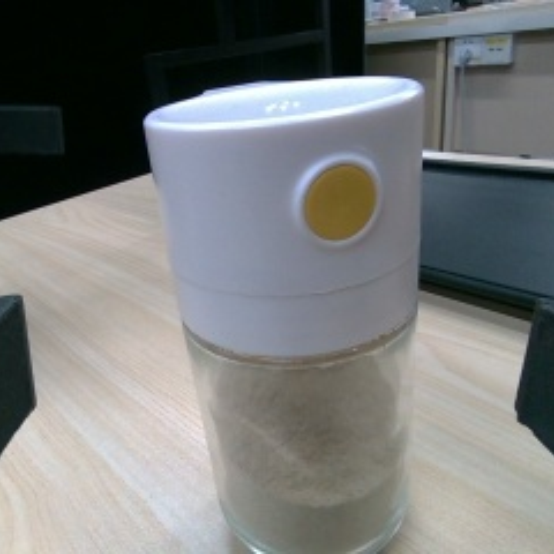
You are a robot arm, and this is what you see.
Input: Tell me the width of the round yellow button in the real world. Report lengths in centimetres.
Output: about 1.2cm
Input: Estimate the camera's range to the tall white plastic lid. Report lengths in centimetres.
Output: about 8.5cm
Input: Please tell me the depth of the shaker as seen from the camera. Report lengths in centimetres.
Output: about 9.5cm
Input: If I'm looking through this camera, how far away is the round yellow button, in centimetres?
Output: about 8.5cm
